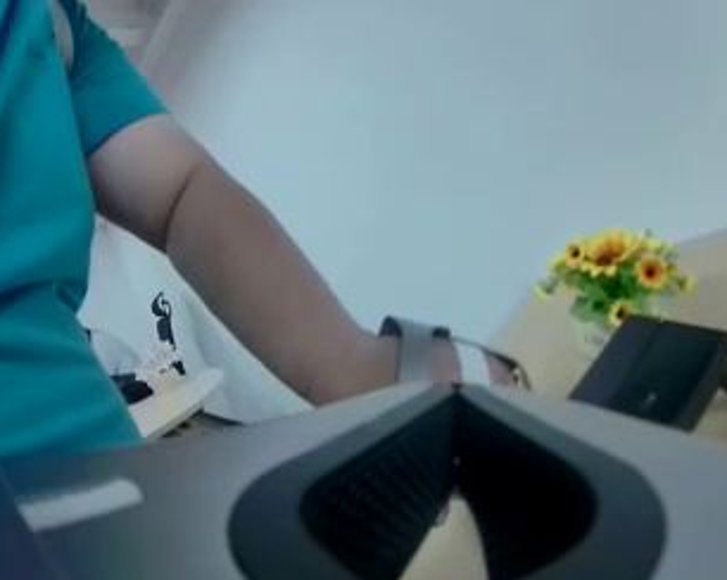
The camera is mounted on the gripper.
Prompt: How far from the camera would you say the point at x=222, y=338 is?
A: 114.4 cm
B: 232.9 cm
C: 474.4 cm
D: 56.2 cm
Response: B: 232.9 cm

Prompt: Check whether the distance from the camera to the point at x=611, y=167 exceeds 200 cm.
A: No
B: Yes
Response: A: No

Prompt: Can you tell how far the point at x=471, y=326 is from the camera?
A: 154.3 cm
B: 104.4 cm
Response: B: 104.4 cm

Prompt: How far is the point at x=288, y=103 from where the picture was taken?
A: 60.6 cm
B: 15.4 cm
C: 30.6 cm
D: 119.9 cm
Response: D: 119.9 cm

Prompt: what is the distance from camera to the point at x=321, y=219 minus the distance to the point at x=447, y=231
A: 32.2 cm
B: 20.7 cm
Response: A: 32.2 cm

